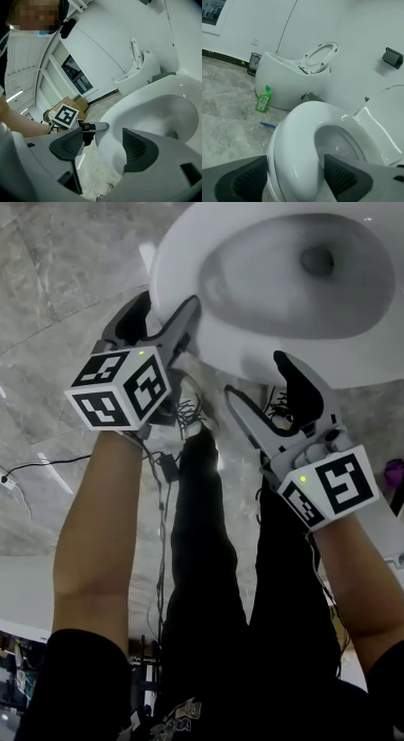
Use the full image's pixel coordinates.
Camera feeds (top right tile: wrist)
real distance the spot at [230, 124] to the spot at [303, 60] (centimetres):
91.0
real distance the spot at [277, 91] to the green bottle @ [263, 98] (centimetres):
12.5
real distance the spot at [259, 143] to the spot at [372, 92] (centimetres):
101.2
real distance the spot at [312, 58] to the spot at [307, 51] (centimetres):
61.0
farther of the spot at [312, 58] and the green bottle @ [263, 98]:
spot at [312, 58]
